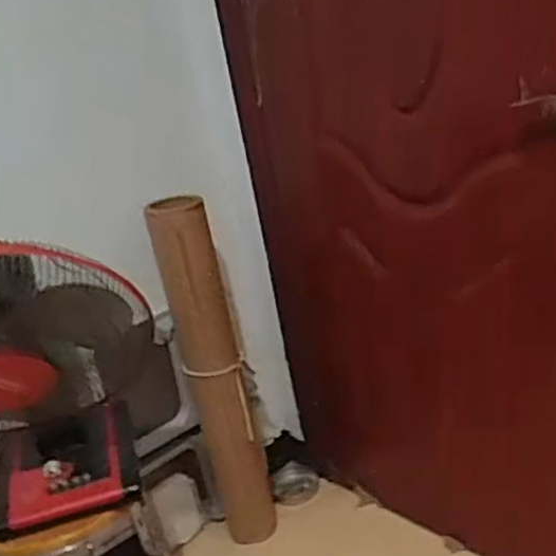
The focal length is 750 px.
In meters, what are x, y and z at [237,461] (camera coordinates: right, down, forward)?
(-0.108, 0.488, 1.990)

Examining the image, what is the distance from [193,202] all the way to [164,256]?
14.6cm

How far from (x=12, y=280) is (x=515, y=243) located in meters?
0.810

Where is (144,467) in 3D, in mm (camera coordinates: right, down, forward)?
(-323, 463, 1847)

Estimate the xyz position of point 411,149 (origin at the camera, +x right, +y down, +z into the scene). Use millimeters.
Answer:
(248, -236, 1399)

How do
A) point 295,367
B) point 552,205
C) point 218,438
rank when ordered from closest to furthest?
point 552,205, point 218,438, point 295,367

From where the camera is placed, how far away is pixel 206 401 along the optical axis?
1.905m

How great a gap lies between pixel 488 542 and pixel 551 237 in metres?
0.806

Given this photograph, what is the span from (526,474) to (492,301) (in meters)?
0.468

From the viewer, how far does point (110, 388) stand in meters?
1.741

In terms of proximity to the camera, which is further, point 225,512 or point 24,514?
point 225,512

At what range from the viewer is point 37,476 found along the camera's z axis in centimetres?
143.3

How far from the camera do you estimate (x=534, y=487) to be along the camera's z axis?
1.634 m

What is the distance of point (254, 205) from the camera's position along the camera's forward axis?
2107 millimetres

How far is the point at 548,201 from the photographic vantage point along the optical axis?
1.198m

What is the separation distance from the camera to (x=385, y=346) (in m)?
1.742

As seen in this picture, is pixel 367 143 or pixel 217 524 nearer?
pixel 367 143

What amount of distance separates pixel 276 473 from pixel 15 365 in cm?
121.7

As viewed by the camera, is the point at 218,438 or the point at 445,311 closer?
the point at 445,311

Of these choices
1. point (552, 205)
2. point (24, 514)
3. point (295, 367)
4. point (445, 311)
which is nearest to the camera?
point (552, 205)

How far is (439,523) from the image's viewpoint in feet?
5.843

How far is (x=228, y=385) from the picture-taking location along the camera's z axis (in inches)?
71.63

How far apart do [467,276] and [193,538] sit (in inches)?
40.54
